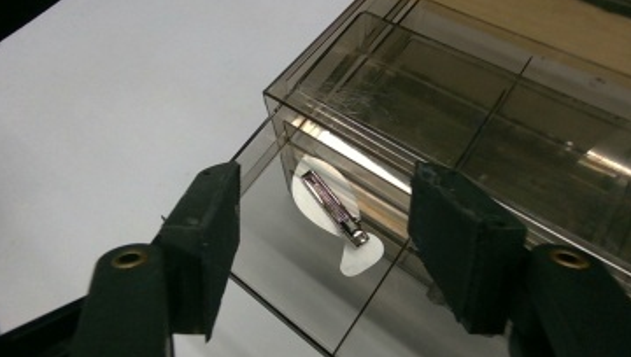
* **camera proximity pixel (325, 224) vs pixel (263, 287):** pixel (325, 224)
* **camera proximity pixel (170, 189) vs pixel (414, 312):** pixel (414, 312)
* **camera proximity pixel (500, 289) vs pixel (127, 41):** pixel (500, 289)
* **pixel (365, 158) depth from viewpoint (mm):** 152
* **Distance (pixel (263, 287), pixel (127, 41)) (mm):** 251
